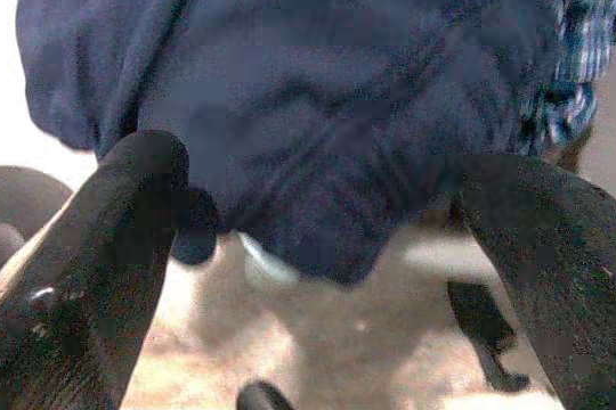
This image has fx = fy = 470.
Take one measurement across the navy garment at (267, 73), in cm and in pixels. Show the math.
True size: about 22.6 cm
Edge pixels: (25, 73), (552, 73)
Apparent size = 552 - 25 = 527 px
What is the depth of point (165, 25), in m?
0.153
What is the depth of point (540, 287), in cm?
7.6
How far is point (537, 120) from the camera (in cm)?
24.3
